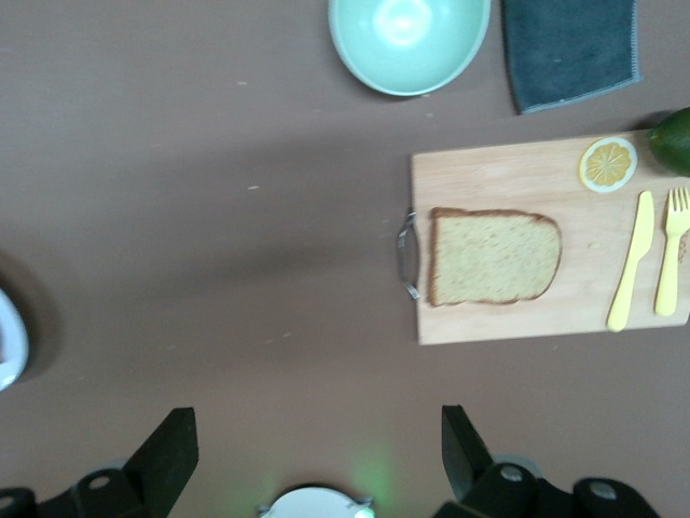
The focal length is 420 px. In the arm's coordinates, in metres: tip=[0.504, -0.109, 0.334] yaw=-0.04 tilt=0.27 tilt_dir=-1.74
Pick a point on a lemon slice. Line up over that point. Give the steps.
Lemon slice: at (608, 163)
Going straight down, the gripper lands at: (345, 203)
Gap right in the image ≈ 0.279 m
Gap up in the image ≈ 0.046 m
Image right, in the arm's axes = (cos(yaw), sin(yaw)) = (cos(-0.04), sin(-0.04)) = (0.999, -0.040)
Image up, in the arm's axes = (-sin(yaw), cos(yaw)) = (0.040, 0.999)
Move = gap right * image right + gap up * image up = 0.279 * (0.999, -0.040) + 0.046 * (0.040, 0.999) = (0.281, 0.035) m
Goal = tip + move = (0.504, -0.109) + (0.281, 0.035) = (0.785, -0.074) m
Distance to move = sqrt(0.281^2 + 0.035^2) = 0.283 m
Already lined up (within 0.02 m)? 0.283 >= 0.02, so no
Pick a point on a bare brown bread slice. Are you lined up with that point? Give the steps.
Bare brown bread slice: at (494, 255)
Going straight down, the gripper lands at: (345, 203)
Gap right in the image ≈ 0.173 m
Gap up in the image ≈ -0.059 m
Image right, in the arm's axes = (cos(yaw), sin(yaw)) = (cos(-0.04), sin(-0.04)) = (0.999, -0.040)
Image up, in the arm's axes = (-sin(yaw), cos(yaw)) = (0.040, 0.999)
Move = gap right * image right + gap up * image up = 0.173 * (0.999, -0.040) + (-0.059) * (0.040, 0.999) = (0.170, -0.066) m
Goal = tip + move = (0.504, -0.109) + (0.170, -0.066) = (0.674, -0.175) m
Distance to move = sqrt(0.170^2 + (-0.066)^2) = 0.182 m
Lined up (within 0.02 m)? 0.182 >= 0.02, so no
